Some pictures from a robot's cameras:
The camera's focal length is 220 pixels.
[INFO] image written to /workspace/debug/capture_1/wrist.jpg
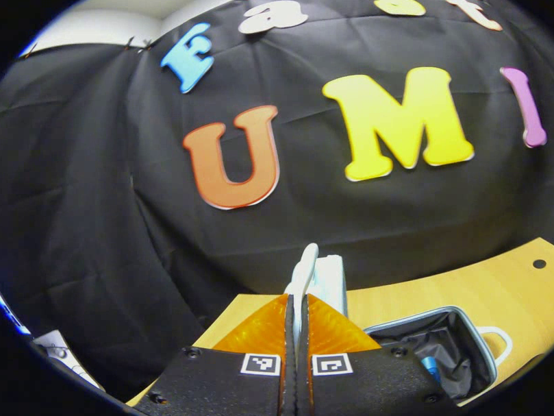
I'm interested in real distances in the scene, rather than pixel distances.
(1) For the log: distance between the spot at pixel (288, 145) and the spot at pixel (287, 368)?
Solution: 525 mm.
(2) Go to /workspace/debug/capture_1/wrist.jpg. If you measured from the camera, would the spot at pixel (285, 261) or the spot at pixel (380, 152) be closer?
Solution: The spot at pixel (380, 152).
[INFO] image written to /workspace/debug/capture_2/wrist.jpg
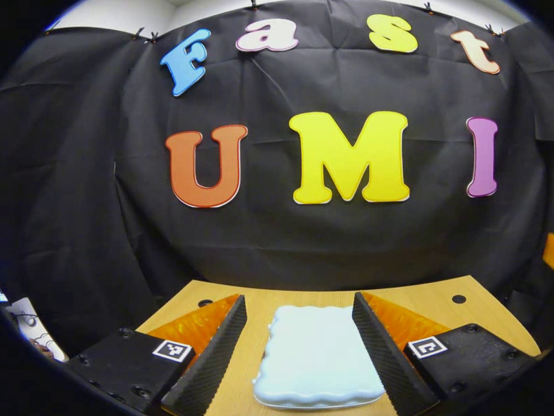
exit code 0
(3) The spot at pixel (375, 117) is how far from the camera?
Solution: 520 mm.
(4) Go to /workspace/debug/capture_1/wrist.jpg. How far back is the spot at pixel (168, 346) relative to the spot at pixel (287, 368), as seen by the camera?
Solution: 557 mm.
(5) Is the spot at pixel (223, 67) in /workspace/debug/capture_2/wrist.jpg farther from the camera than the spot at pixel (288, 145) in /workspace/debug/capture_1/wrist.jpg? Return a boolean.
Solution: True
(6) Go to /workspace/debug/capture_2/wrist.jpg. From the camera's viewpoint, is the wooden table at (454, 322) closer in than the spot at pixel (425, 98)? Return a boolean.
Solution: True
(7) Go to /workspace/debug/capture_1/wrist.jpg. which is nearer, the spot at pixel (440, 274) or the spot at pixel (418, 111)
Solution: The spot at pixel (418, 111).
